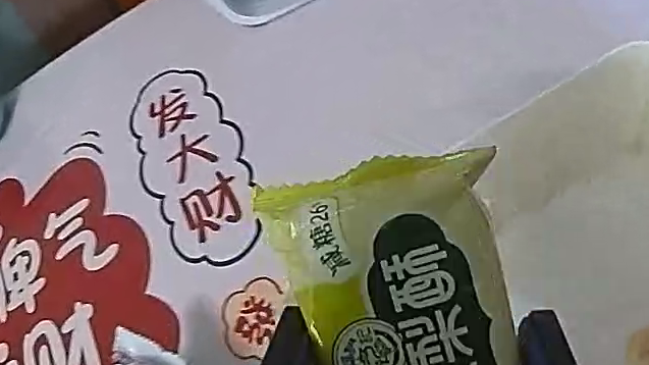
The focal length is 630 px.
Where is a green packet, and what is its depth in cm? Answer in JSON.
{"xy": [388, 250], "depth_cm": 10.6}
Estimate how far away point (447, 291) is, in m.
0.105
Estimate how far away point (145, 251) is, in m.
0.402
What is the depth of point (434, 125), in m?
0.414
